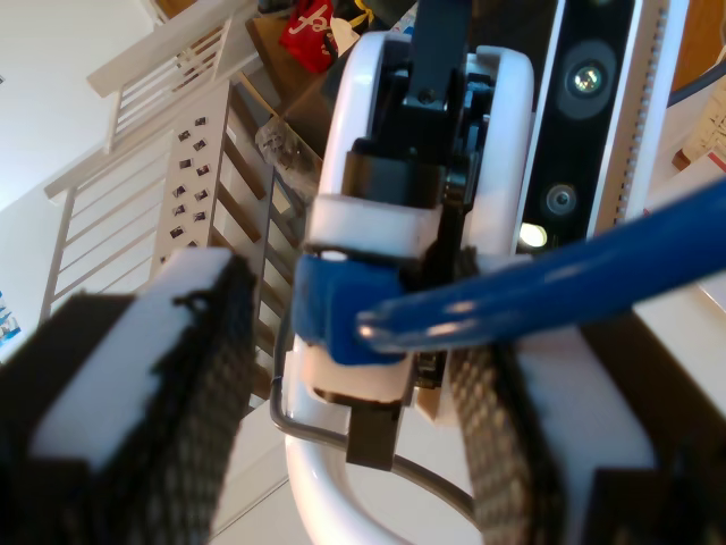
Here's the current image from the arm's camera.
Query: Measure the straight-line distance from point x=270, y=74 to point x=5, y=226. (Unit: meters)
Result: 1.630 m.
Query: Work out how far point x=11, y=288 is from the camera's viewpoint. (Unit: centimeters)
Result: 357.3 cm.
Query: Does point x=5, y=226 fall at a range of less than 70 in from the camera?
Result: No.
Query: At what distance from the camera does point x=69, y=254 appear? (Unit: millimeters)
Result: 3548 mm.
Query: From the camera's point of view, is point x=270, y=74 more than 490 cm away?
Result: No.
